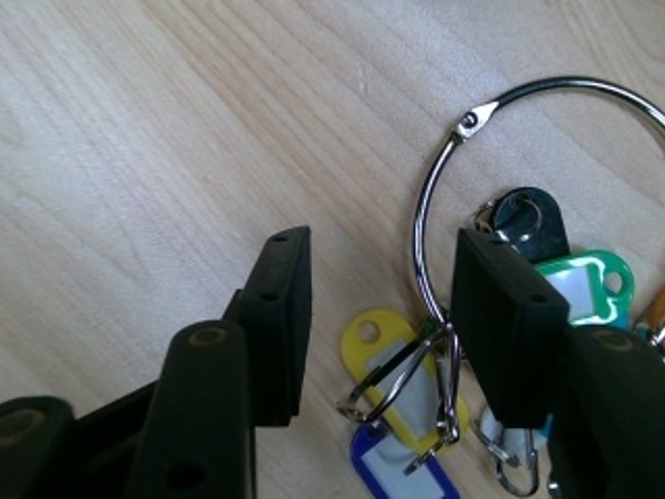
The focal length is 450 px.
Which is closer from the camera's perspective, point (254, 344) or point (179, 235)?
point (254, 344)

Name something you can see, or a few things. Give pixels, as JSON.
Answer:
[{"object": "thin metal ring", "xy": [574, 175]}]

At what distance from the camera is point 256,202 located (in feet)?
0.415

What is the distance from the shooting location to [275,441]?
0.136m

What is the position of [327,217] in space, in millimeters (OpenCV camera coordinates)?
(-1, -9, 128)

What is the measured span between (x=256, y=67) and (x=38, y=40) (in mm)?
56

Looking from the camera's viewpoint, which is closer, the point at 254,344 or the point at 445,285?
the point at 254,344

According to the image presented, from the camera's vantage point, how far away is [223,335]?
70mm

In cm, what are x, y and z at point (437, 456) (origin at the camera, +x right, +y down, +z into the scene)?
(3.3, 6.5, 14.0)

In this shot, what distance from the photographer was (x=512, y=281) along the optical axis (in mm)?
76

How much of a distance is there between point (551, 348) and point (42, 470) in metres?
0.070

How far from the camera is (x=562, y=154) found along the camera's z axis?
0.129 metres

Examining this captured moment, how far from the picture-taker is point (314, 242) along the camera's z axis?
0.423ft

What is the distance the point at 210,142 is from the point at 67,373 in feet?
0.255

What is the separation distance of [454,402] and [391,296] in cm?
3.4

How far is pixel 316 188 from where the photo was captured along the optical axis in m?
0.127

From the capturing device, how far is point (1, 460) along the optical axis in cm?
5.0
